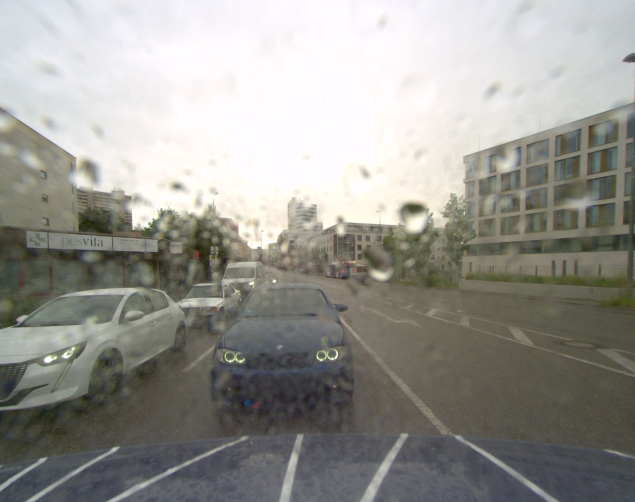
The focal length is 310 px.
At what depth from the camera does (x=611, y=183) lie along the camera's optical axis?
133ft

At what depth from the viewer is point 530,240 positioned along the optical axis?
151ft

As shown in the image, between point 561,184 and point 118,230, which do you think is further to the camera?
point 118,230

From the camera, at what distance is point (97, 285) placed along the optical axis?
57.7 ft

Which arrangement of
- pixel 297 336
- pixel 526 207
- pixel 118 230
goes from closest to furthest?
pixel 297 336, pixel 526 207, pixel 118 230

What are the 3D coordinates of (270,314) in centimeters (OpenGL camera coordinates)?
(-88, -118, -558)

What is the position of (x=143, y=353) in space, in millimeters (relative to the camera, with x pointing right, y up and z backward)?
(-2863, -1673, -4763)

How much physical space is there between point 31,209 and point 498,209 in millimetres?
60958

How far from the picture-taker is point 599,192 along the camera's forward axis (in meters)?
40.6

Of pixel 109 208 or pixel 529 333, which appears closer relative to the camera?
pixel 529 333

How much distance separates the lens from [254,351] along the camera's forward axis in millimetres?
3472

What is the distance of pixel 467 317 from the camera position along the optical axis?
10.9 meters

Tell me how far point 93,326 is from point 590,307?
1722 cm

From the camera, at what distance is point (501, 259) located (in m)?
48.5

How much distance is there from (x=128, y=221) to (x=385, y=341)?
8208 centimetres

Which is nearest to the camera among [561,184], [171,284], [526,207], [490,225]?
[171,284]

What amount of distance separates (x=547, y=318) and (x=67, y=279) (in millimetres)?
22412

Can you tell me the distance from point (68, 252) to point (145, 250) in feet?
13.4

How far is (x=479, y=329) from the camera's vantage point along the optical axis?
28.7 feet

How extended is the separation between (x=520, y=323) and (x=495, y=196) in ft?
152

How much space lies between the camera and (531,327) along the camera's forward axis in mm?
8958

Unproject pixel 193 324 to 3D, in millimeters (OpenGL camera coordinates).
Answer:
(-3749, -2220, -8928)

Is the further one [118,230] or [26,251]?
[118,230]
